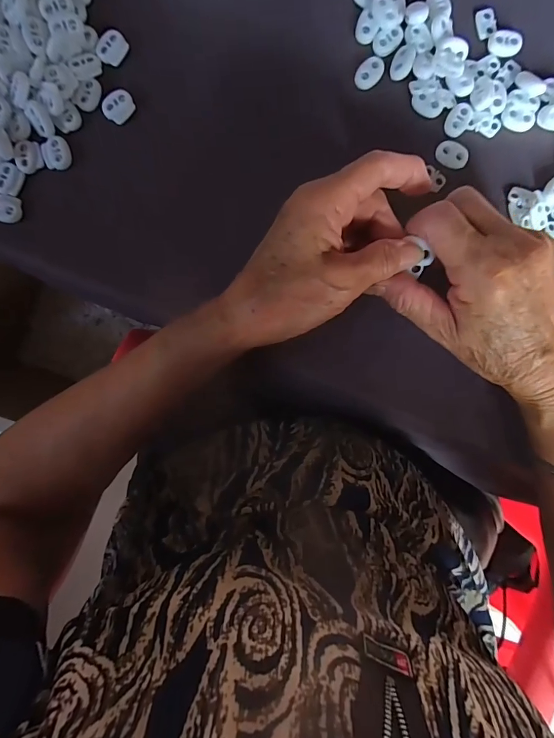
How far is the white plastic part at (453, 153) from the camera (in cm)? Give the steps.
Edge pixels: (434, 155), (468, 155)
True size: about 2.4 cm
Apparent size = 468 - 434 = 34 px
Focal length: about 380 px
Distance = focal length * true size / apparent size = 380 * 2.4 / 34 = 26.8 cm
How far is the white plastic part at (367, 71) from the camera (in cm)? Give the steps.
Edge pixels: (380, 58), (358, 88)
True size: about 2.6 cm
Apparent size = sqrt((380 - 358)^2 + (88 - 58)^2) = 37 px
Distance = focal length * true size / apparent size = 380 * 2.6 / 37 = 26.7 cm
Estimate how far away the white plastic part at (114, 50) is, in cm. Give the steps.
Edge pixels: (121, 33), (102, 62)
True size: about 2.4 cm
Apparent size = sqrt((121 - 102)^2 + (62 - 33)^2) = 35 px
Distance = focal length * true size / apparent size = 380 * 2.4 / 35 = 26.1 cm
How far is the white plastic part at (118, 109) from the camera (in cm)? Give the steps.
Edge pixels: (106, 118), (130, 94)
True size: about 2.4 cm
Apparent size = sqrt((130 - 106)^2 + (118 - 94)^2) = 34 px
Distance = focal length * true size / apparent size = 380 * 2.4 / 34 = 26.8 cm
